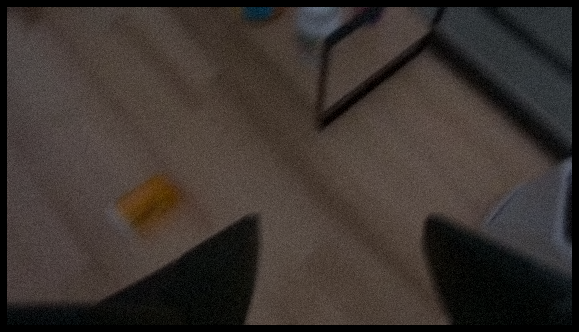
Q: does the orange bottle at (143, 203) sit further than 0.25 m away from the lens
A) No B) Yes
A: B
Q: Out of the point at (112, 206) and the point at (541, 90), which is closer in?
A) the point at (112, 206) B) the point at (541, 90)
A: A
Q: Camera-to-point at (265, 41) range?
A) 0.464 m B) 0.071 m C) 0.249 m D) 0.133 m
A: A
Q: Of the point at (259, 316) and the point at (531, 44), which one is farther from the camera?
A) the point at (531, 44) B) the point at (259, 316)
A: A
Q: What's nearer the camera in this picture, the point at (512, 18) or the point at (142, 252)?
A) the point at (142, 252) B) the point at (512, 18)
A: A
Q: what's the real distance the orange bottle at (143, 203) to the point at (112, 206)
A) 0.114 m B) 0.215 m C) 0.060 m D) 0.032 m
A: D
